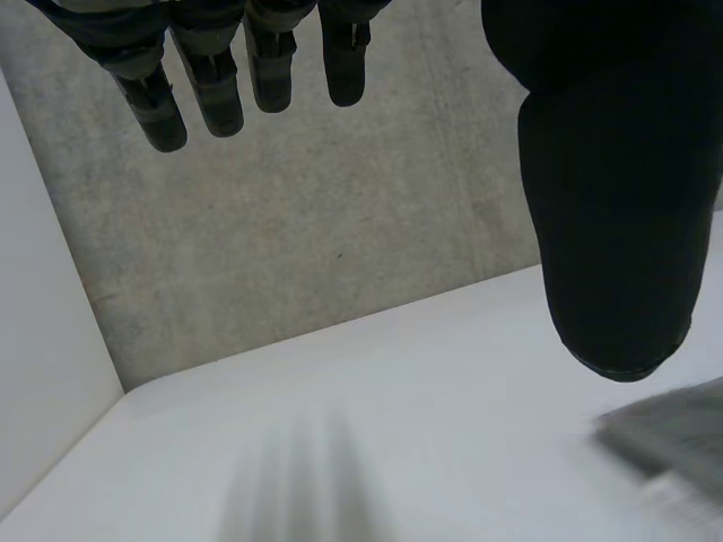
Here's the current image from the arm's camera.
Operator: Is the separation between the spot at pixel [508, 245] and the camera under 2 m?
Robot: Yes.
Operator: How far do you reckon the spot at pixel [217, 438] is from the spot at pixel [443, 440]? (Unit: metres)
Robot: Approx. 0.211 m.
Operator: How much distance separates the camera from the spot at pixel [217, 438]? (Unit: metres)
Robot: Approx. 0.398 m.
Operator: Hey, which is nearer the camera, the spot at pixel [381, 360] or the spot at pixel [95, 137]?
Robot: The spot at pixel [381, 360].
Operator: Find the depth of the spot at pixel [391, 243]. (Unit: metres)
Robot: Approx. 0.677 m.
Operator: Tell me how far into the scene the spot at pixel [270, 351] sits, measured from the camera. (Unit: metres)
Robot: Approx. 0.630 m.
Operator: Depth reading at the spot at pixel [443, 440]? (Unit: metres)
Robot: Approx. 0.305 m.
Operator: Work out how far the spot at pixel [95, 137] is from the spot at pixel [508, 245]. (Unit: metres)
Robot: Approx. 0.623 m.
